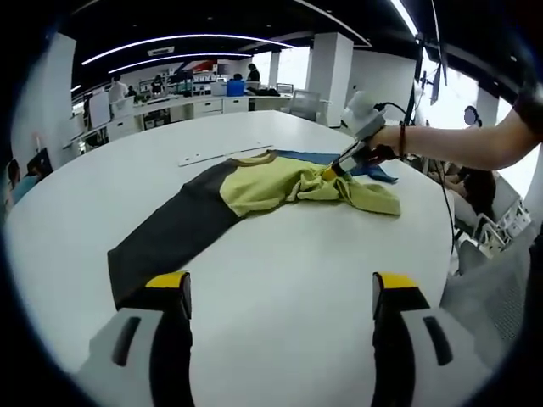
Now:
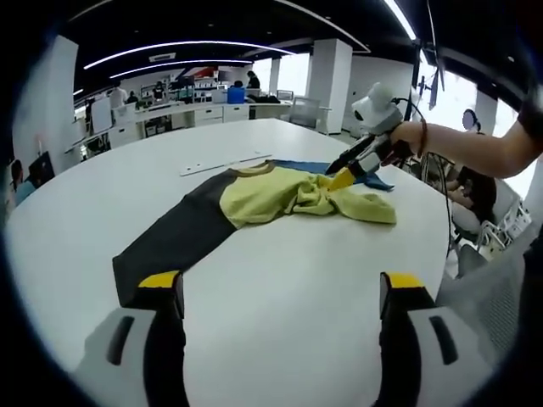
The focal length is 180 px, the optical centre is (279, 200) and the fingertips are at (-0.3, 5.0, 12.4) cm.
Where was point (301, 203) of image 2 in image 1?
[305, 190]
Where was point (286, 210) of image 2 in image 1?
[289, 198]
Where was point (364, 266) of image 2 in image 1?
[367, 258]
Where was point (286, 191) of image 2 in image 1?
[287, 179]
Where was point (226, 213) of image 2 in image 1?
[227, 200]
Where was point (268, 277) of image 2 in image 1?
[272, 268]
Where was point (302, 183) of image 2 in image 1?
[303, 171]
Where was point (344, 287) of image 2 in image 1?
[349, 279]
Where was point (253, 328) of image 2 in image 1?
[255, 323]
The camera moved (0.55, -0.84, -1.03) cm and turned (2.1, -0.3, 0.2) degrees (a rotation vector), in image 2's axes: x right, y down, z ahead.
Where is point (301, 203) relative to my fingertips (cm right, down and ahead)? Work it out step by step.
In image 1: (305, 190)
Lens distortion: small
Corrected for the turn = (305, 190) rotated by (-2.1, 0.3, -0.2) degrees = (306, 197)
Shift in y = 197 − 203 = -6 px, too small to triangulate
Estimated depth ≈ 34.8 cm
Right of the camera = (x − centre x) × depth ÷ focal length = (301 − 279) × 34.8 ÷ 180 = 4.3 cm
Down from the camera = (y − centre y) × depth ÷ focal length = (203 − 200) × 34.8 ÷ 180 = 0.6 cm
Offset = (right, down, depth) − fingertips = (4.3, 0.6, 34.8) − (-0.3, 5.0, 12.4) = (4.6, -4.4, 22.4) cm
Would closing now pinch that exact spot? no
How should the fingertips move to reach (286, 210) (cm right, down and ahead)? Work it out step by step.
In image 1: (289, 198)
Lens distortion: small
Corrected for the turn = (289, 198) rotated by (-2.1, 0.3, -0.2) degrees = (290, 205)
Shift in y = 205 − 210 = -5 px, too small to triangulate
Estimated depth ≈ 33.0 cm
Right of the camera = (x − centre x) × depth ÷ focal length = (286 − 279) × 33.0 ÷ 180 = 1.3 cm
Down from the camera = (y − centre y) × depth ÷ focal length = (210 − 200) × 33.0 ÷ 180 = 1.8 cm
Offset = (right, down, depth) − fingertips = (1.3, 1.8, 33.0) − (-0.3, 5.0, 12.4) = (1.6, -3.2, 20.6) cm
Would closing now pinch that exact spot? no
